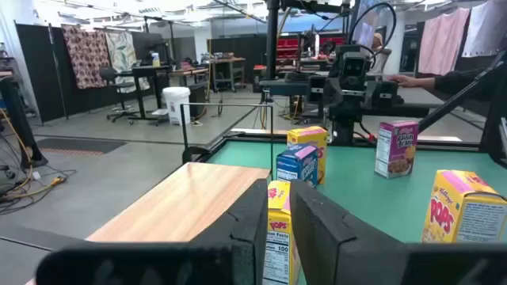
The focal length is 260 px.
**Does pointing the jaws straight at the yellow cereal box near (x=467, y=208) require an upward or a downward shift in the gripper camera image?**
To face the yellow cereal box near (x=467, y=208) head-on, the arm should shift in its camera frame down.

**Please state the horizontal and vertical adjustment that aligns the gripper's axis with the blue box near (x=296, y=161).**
The in-plane displacement from the gripper axis to the blue box near (x=296, y=161) amounts to 2.0 inches right and 3.9 inches down.

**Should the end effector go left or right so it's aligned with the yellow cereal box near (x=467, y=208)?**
Measured against the claw, the yellow cereal box near (x=467, y=208) lies right.

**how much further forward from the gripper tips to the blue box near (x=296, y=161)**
Counting only the direction the gripper points, the blue box near (x=296, y=161) is ahead of the jaw tips by 10.1 inches.

